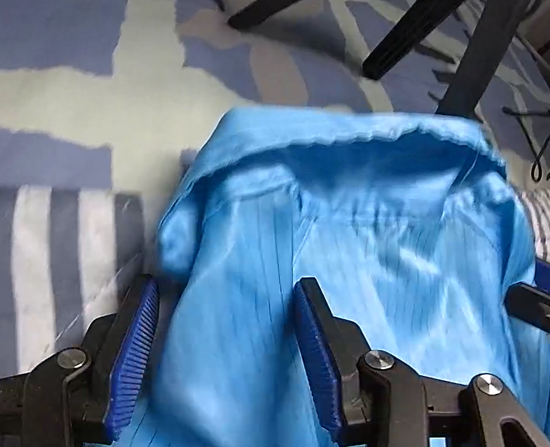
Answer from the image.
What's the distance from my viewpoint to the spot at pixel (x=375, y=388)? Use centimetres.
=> 7.5 centimetres
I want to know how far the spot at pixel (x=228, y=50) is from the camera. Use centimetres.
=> 18.8 centimetres
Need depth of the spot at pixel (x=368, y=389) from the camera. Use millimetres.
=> 77 millimetres
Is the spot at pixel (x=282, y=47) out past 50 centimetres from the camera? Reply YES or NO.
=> NO
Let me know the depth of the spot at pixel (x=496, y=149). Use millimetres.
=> 310 millimetres
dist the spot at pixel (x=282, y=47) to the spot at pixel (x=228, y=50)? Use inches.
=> 1.5 inches
